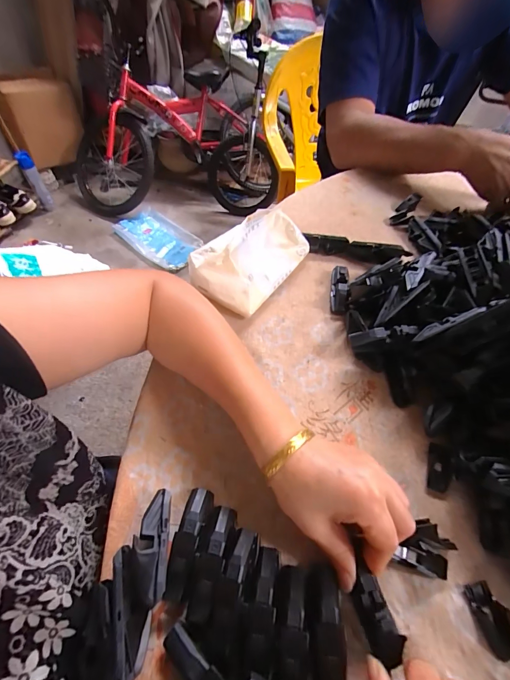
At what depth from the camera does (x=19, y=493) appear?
0.216 meters

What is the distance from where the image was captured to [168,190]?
191.3 cm

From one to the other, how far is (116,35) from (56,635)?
5.870ft

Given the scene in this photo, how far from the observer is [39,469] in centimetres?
23.2

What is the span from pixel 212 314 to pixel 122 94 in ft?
5.441

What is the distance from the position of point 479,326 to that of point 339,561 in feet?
0.738

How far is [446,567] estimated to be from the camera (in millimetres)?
243

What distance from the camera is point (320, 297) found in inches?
15.90

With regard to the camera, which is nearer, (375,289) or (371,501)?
(371,501)

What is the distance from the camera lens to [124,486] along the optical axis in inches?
11.05

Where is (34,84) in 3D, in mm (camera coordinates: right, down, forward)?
(-978, -1132, 1432)

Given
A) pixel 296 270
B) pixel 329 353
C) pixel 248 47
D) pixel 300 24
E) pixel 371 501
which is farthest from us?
pixel 300 24

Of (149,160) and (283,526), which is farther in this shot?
(149,160)

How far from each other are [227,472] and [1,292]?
0.728 feet

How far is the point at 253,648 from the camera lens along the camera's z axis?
20.5cm

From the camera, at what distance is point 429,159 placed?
518 millimetres

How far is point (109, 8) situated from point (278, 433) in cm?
172.0

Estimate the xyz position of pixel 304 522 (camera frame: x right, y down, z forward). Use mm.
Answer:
(35, 127, 225)

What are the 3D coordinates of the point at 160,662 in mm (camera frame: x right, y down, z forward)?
(-64, 220, 220)

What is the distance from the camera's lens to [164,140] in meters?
1.710

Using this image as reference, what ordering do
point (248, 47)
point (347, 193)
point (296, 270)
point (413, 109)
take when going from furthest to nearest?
point (248, 47), point (413, 109), point (347, 193), point (296, 270)

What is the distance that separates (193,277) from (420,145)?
0.428 m

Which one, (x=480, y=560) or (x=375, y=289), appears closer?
(x=480, y=560)
